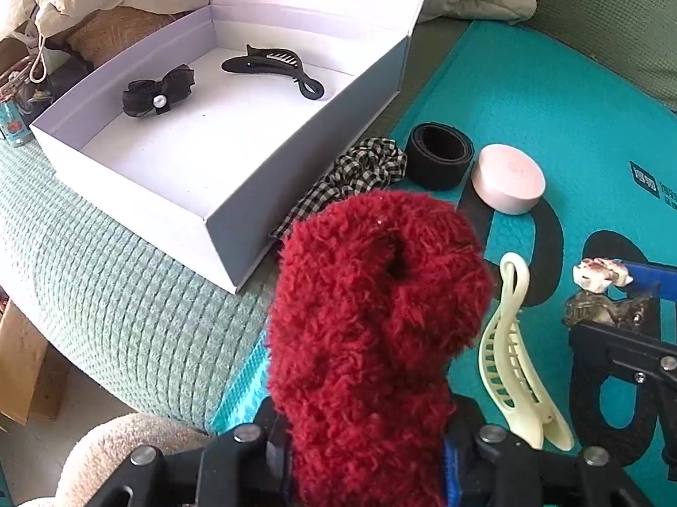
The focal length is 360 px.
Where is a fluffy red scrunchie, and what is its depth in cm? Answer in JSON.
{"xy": [375, 342], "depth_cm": 8.8}
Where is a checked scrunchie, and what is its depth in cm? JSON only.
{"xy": [352, 175], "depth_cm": 19.1}
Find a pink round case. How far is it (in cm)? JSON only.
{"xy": [508, 178], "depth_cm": 21.4}
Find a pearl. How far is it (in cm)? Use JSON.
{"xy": [160, 102], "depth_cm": 23.4}
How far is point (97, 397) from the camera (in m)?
0.49
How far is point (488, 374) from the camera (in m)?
0.16
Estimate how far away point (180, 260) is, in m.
0.18
